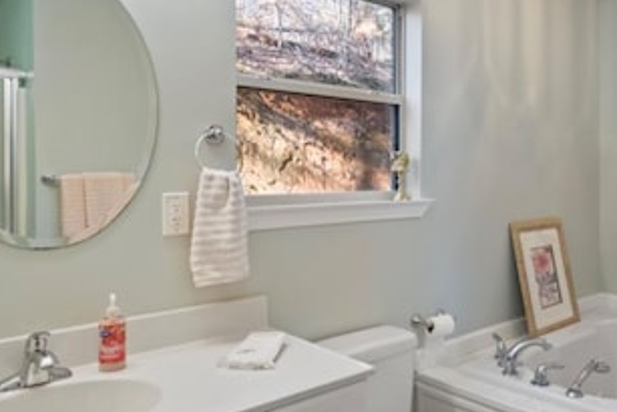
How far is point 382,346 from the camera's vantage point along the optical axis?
6.55 feet

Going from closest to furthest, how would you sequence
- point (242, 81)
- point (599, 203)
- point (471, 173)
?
point (242, 81) < point (471, 173) < point (599, 203)

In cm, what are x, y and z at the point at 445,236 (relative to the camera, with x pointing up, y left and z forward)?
(-13, -62, 243)

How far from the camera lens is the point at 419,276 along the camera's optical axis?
234 cm

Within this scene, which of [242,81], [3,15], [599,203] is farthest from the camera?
[599,203]

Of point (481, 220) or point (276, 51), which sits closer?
point (276, 51)

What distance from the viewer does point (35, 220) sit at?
1.53 metres

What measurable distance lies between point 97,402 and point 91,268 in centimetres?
35

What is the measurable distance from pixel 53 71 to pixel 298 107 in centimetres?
83

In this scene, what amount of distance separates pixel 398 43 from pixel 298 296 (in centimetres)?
116

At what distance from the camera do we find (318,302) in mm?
2047

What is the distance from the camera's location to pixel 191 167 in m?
1.75

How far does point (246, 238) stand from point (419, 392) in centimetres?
106

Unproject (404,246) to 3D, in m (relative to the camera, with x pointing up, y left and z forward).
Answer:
(-0.17, -0.41, 2.29)

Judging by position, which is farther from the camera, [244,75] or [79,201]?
[244,75]

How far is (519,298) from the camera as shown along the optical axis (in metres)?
2.74

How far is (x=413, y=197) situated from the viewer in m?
2.32

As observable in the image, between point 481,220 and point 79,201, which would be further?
point 481,220

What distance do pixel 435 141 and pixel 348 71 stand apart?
491mm

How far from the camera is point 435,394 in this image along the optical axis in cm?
222

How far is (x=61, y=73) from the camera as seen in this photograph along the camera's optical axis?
157 cm

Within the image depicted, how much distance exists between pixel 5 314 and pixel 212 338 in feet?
1.79

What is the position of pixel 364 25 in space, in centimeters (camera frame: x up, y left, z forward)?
(75, -24, 227)
